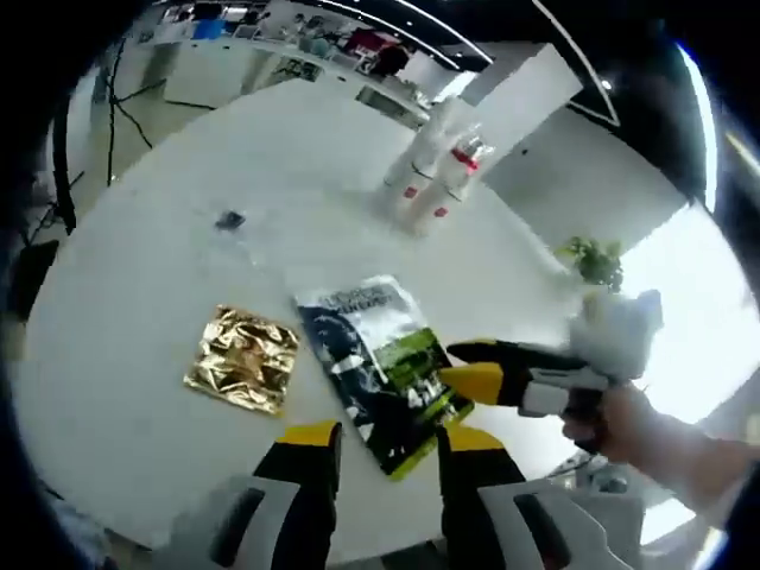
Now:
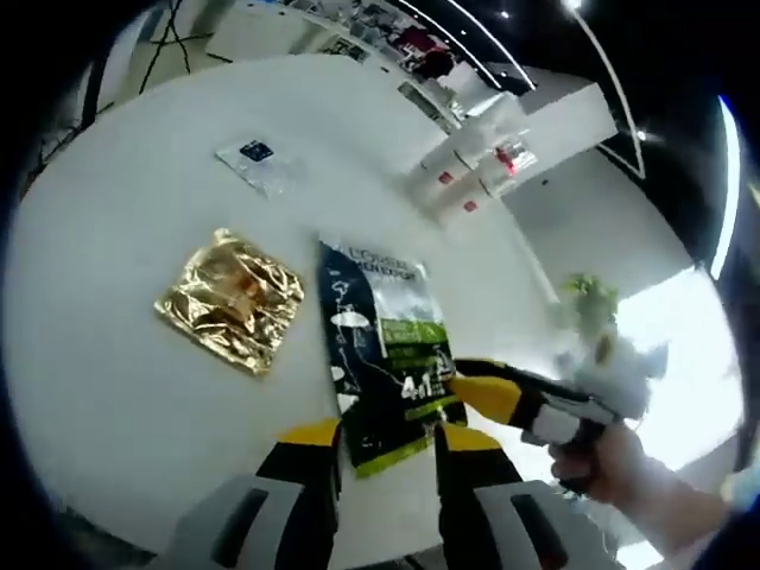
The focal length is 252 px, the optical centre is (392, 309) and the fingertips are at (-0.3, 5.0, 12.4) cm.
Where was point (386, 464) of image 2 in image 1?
[412, 464]
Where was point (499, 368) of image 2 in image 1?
[491, 347]
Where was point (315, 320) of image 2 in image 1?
[312, 361]
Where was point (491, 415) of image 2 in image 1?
[480, 399]
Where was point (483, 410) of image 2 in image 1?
[474, 396]
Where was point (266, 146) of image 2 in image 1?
[237, 214]
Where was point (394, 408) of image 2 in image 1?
[405, 419]
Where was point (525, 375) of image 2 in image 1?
[520, 349]
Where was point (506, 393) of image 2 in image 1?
[488, 378]
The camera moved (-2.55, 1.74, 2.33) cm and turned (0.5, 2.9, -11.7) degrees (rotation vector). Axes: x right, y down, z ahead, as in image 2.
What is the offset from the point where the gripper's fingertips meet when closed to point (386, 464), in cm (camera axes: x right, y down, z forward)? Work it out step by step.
In image 1: (412, 464)
Lens distortion: too large to triangulate
Estimated depth ≈ 13.1 cm
Right of the camera ≈ -0.3 cm
Down from the camera ≈ 9.4 cm
Offset = (right, down, depth) − fingertips = (-0.3, 9.4, 13.1) − (-0.3, 5.0, 12.4) = (0.0, 4.4, 0.7) cm
If I closed now, would that point be between the fingertips? no
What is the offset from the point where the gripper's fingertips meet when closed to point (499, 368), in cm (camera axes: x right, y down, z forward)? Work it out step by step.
In image 1: (491, 347)
Lens distortion: too large to triangulate
Estimated depth ≈ 19.9 cm
Right of the camera ≈ 9.2 cm
Down from the camera ≈ 5.1 cm
Offset = (right, down, depth) − fingertips = (9.2, 5.1, 19.9) − (-0.3, 5.0, 12.4) = (9.5, 0.1, 7.5) cm
If I closed now, would that point be between the fingertips? no
